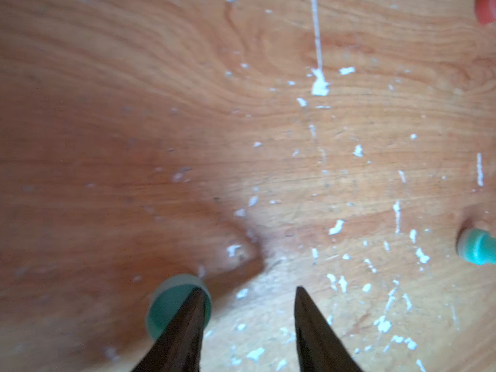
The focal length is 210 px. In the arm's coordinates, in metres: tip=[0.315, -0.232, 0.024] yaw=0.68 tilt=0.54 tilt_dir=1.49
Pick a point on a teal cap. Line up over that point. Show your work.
Teal cap: pixel (480, 249)
Spot straight below the gripper: (238, 286)
Gap right in the image: about 0.194 m
Gap up in the image: about -0.006 m (as if seen from straight overhead; perspective puts the point's pixel above the landing spot)
Image right, in the arm's axes = (cos(yaw), sin(yaw)) = (cos(0.68), sin(0.68)) = (0.778, 0.629)
Image up, in the arm's axes = (-sin(yaw), cos(yaw)) = (-0.629, 0.778)
Move = gap right * image right + gap up * image up = 0.194 * (0.778, 0.629) + (-0.006) * (-0.629, 0.778) = (0.155, 0.117) m
Goal = tip + move = (0.315, -0.232) + (0.155, 0.117) = (0.470, -0.115) m
Distance to move = sqrt(0.155^2 + 0.117^2) = 0.194 m
Lined up before the move (within 0.02 m)? 0.194 >= 0.02, so no
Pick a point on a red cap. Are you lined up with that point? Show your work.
Red cap: pixel (490, 11)
Spot straight below the gripper: (238, 286)
Gap right in the image: about 0.193 m
Gap up in the image: about 0.160 m
Image right, in the arm's axes = (cos(yaw), sin(yaw)) = (cos(0.68), sin(0.68)) = (0.778, 0.629)
Image up, in the arm's axes = (-sin(yaw), cos(yaw)) = (-0.629, 0.778)
Move = gap right * image right + gap up * image up = 0.193 * (0.778, 0.629) + 0.160 * (-0.629, 0.778) = (0.050, 0.246) m
Goal = tip + move = (0.315, -0.232) + (0.050, 0.246) = (0.365, 0.014) m
Distance to move = sqrt(0.050^2 + 0.246^2) = 0.251 m
Lined up (within 0.02 m)? 0.251 >= 0.02, so no
